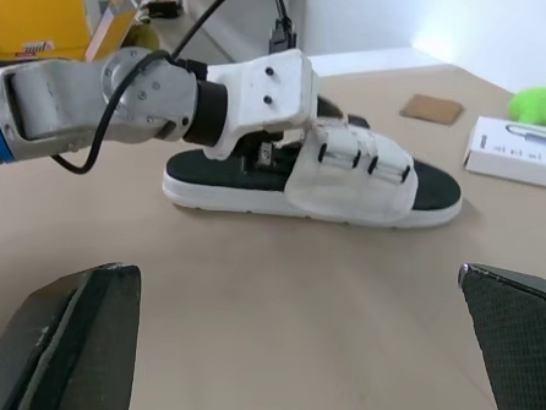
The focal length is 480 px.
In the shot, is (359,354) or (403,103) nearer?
(359,354)

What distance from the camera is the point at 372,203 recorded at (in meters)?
0.382

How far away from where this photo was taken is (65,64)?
11.52 inches

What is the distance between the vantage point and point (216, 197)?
0.395 m

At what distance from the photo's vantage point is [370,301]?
12.51 inches

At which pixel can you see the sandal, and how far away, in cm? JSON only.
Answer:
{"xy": [351, 175], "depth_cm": 37.2}

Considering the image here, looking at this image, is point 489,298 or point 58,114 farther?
point 58,114

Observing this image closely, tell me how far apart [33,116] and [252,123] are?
0.447 ft

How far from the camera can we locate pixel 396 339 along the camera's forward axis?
28.9cm

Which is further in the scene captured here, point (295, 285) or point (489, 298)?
point (295, 285)

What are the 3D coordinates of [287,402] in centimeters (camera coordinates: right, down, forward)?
(0.8, 10.5, 24.7)

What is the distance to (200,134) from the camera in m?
0.335

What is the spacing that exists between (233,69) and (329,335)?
0.626 feet

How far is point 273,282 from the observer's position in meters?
0.331

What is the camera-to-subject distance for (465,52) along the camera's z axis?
2.553 ft

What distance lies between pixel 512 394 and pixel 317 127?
294 mm

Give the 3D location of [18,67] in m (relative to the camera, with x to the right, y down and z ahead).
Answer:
(-0.153, -0.083, 0.284)

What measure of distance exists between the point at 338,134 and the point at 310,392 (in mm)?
193
